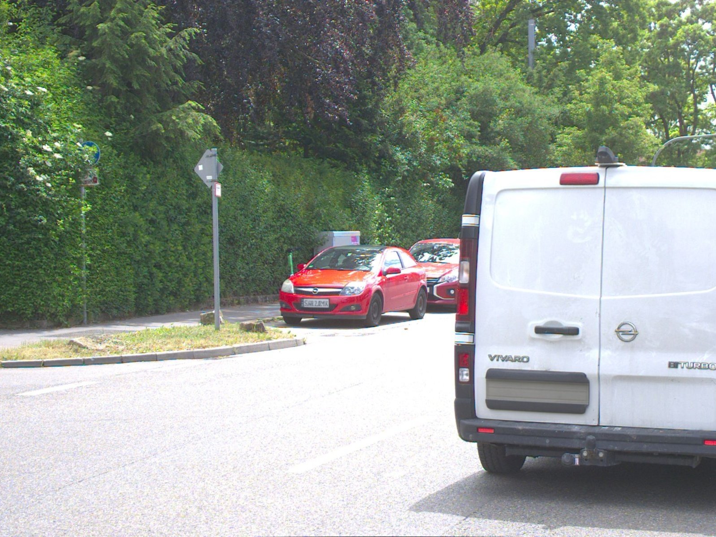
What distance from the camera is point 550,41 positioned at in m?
56.4

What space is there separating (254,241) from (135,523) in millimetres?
23898

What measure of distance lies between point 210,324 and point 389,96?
52.0ft

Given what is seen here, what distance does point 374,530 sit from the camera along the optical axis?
25.9 feet

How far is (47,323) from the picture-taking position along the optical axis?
80.6 ft

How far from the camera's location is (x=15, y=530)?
8.06 metres

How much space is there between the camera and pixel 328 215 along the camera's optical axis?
3536cm

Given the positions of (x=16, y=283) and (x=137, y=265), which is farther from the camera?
(x=137, y=265)

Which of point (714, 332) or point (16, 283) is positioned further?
point (16, 283)

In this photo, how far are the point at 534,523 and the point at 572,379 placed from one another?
34.9 inches

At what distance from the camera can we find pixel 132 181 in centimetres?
2686

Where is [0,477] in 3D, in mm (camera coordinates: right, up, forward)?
(-2351, -1362, 10111)

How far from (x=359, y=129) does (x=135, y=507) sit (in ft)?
103

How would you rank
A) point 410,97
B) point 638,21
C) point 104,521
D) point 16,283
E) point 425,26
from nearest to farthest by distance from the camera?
point 104,521, point 16,283, point 410,97, point 425,26, point 638,21

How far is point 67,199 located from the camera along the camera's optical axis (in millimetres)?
24560

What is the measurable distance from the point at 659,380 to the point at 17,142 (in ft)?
57.5

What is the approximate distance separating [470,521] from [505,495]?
84 cm

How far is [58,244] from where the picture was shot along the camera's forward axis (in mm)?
24717

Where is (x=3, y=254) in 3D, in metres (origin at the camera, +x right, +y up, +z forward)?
(-5.57, 0.22, 24.18)

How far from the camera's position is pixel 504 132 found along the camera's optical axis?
45.7 m

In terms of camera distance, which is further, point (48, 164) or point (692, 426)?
point (48, 164)

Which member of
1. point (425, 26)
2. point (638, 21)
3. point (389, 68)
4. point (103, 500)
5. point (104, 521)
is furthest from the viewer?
point (638, 21)

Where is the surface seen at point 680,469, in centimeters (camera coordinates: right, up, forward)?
(180, -111, 851)
